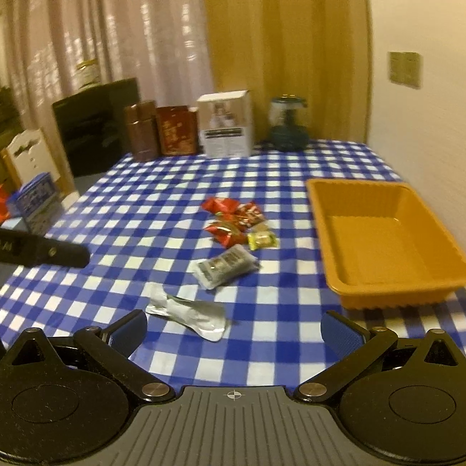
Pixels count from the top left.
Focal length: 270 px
- Is the crumpled white wrapper seen at [187, 313] or is the orange tray seen at [390, 247] the farther one from the camera?
- the orange tray
- Looking at the picture, what's the actual width of the grey printed pouch seen at [223, 267]?
- around 1.6 inches
- Quick one: the small yellow packet seen at [262, 240] or the grey printed pouch seen at [223, 267], which is farther out from the camera?
- the small yellow packet
- Check the length of the grey printed pouch seen at [223, 267].
- around 3.4 inches
